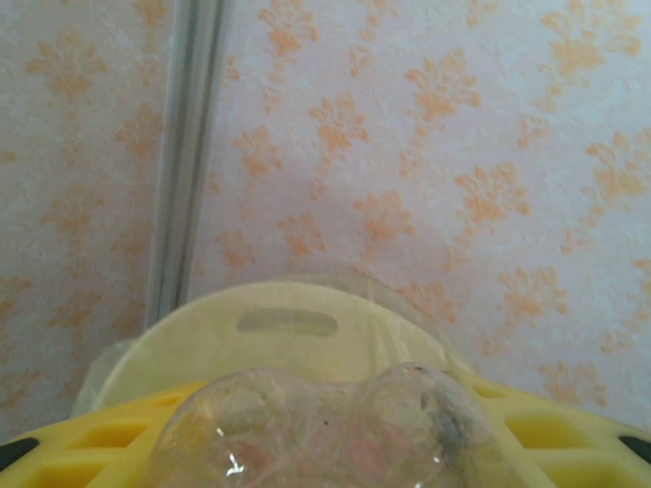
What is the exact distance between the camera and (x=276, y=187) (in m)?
0.41

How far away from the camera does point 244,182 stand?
42.8 cm

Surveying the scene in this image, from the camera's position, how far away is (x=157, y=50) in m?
0.35

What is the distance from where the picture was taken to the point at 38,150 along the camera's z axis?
0.30 meters

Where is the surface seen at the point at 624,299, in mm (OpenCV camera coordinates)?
(236, 42, 308)

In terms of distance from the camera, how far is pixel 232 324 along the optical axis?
0.32m

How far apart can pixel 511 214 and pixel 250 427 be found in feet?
1.01

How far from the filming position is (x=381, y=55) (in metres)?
0.32

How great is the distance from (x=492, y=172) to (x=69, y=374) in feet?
1.62

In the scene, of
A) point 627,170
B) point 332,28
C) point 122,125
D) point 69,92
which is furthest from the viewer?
point 122,125

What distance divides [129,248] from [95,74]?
195mm

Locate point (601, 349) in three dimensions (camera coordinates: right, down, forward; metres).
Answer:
(0.234, 0.087, 0.329)

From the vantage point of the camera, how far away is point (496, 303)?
13.97 inches

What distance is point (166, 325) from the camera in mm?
261

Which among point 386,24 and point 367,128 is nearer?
point 386,24

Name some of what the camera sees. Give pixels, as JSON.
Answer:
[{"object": "clear bottle", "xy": [326, 427]}]

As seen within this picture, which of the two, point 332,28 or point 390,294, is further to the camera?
point 390,294

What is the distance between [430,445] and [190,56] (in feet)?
1.27
